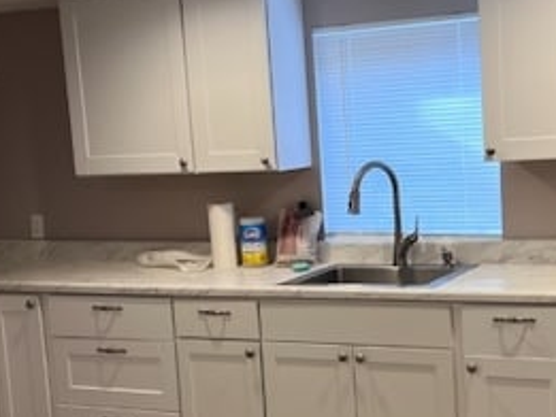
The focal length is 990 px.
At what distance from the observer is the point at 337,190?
4.29 metres

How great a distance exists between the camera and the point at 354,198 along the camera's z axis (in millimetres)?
3736

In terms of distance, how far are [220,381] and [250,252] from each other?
680mm

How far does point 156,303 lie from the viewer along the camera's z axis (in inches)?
155

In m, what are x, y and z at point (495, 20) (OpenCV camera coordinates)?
(0.77, -0.67, 3.53)

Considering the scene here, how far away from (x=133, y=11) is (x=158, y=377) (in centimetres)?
151

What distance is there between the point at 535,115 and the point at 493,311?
732 mm

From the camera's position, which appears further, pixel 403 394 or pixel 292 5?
pixel 292 5

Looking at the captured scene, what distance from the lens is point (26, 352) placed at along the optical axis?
4.24 metres

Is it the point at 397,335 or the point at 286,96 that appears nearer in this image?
the point at 397,335

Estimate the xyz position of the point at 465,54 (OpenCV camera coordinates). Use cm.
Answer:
(74, -61, 391)

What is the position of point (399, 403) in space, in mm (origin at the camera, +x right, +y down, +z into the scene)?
(432, 693, 3487)

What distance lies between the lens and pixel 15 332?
167 inches

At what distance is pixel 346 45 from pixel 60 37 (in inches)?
54.5

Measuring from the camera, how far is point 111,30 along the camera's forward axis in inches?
168

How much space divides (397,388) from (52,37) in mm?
2411

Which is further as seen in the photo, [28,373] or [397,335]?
[28,373]

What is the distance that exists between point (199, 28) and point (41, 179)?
51.8 inches

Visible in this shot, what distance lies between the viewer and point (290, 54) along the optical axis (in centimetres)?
411

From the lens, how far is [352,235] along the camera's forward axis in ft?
13.9

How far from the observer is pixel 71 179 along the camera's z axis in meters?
4.85
